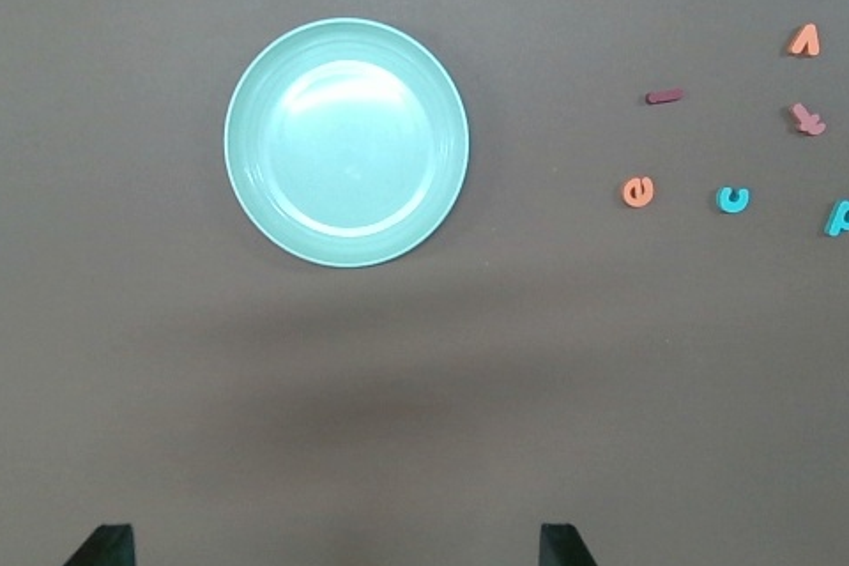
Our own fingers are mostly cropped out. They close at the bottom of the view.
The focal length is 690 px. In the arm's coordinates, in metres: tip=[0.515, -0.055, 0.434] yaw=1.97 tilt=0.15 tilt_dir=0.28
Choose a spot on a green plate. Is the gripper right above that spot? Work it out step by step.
Green plate: pixel (347, 121)
Spot straight below the gripper: (378, 236)
Error right in the image ≈ -0.024 m
Error up in the image ≈ 0.096 m
Image right, in the arm's axes = (cos(yaw), sin(yaw)) = (cos(1.97), sin(1.97)) = (-0.389, 0.921)
Image up, in the arm's axes = (-sin(yaw), cos(yaw)) = (-0.921, -0.389)
Move = error right × image right + error up × image up = -0.024 × (-0.389, 0.921) + 0.096 × (-0.921, -0.389) = (-0.079, -0.059) m
Target = tip + move = (0.515, -0.055) + (-0.079, -0.059) = (0.436, -0.114) m
Length of the move = √((-0.079)² + (-0.059)²) = 0.099 m
Lined up (within 0.02 m)? 0.099 ≥ 0.02, so no
